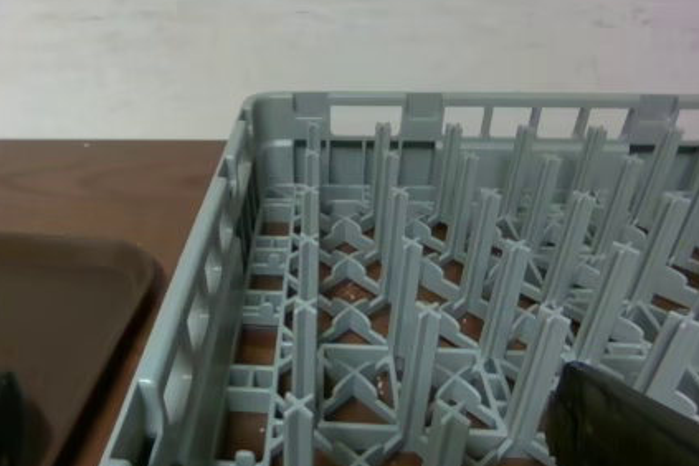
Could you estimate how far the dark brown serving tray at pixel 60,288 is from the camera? 390 mm
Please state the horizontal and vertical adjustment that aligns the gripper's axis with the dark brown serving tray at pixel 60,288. left 160 mm, down 138 mm
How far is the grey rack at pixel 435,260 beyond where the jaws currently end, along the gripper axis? 267 mm
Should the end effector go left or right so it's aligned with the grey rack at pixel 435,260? right
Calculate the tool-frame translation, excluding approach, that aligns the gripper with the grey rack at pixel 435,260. right 111 mm, down 117 mm
